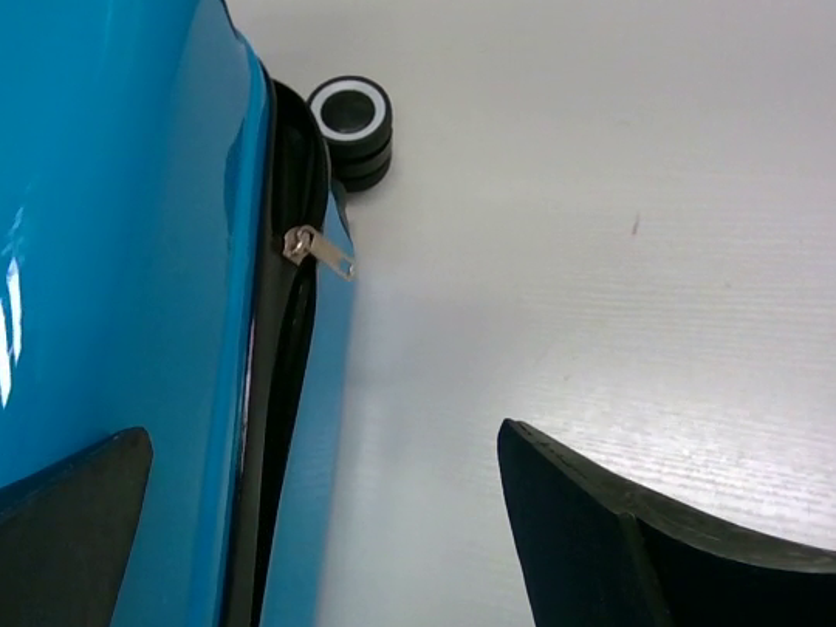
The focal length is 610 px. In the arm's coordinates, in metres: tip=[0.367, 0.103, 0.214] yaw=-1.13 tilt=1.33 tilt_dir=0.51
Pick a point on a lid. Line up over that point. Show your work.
Lid: at (48, 262)
Where the gripper would land: (442, 550)
Gap right in the image ≈ -0.051 m
Gap up in the image ≈ 0.034 m
Image right, in the arm's axes = (cos(yaw), sin(yaw)) = (cos(-1.13), sin(-1.13)) = (0.427, -0.904)
Image up, in the arm's axes = (-sin(yaw), cos(yaw)) = (0.904, 0.427)
Move = gap right × image right + gap up × image up = -0.051 × (0.427, -0.904) + 0.034 × (0.904, 0.427) = (0.009, 0.061) m
Goal = tip + move = (0.367, 0.103) + (0.009, 0.061) = (0.376, 0.164) m
Length of the move = √(0.009² + 0.061²) = 0.062 m
Lined up before moving (within 0.02 m)? 0.062 ≥ 0.02, so no
